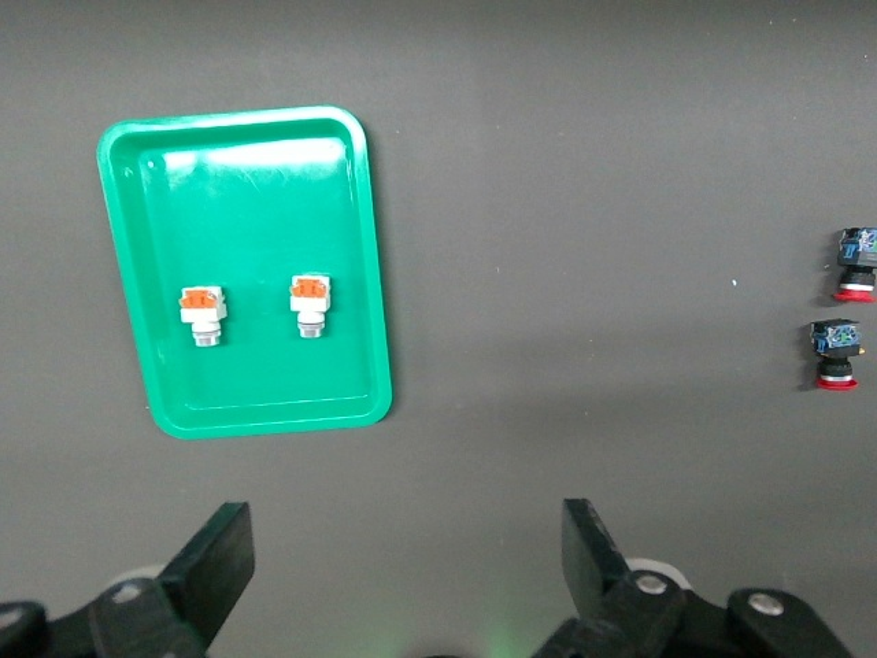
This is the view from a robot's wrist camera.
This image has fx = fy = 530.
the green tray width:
10.3 inches
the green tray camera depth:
21.8 inches
